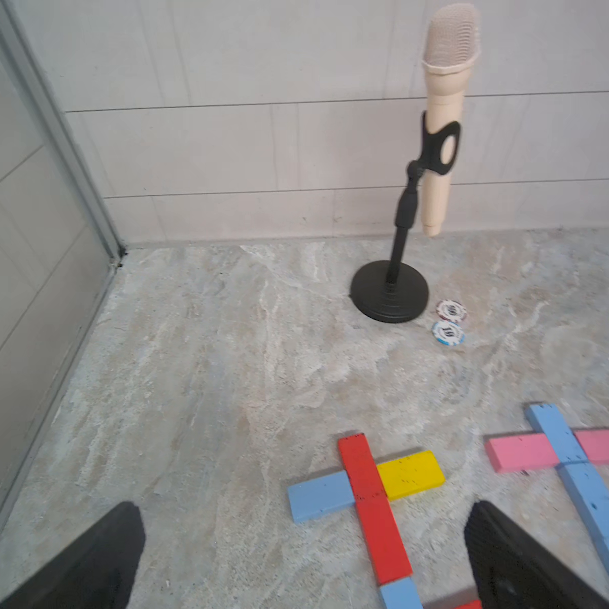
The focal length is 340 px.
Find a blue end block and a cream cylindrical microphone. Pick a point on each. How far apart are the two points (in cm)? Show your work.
Blue end block: at (321, 496), depth ≈ 32.0 cm
Cream cylindrical microphone: at (453, 30), depth ≈ 29.1 cm
Offset in the image plane ≈ 40.3 cm
Depth offset = 32.0 - 29.1 = 2.9 cm
Distance = sqrt(offset in the image plane^2 + depth offset^2) = sqrt(40.3^2 + 2.9^2) = 40.4 cm
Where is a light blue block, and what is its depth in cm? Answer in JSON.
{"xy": [602, 516], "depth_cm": 31.0}
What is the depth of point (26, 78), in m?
0.431
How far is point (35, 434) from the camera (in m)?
0.388
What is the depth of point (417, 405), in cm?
39.5
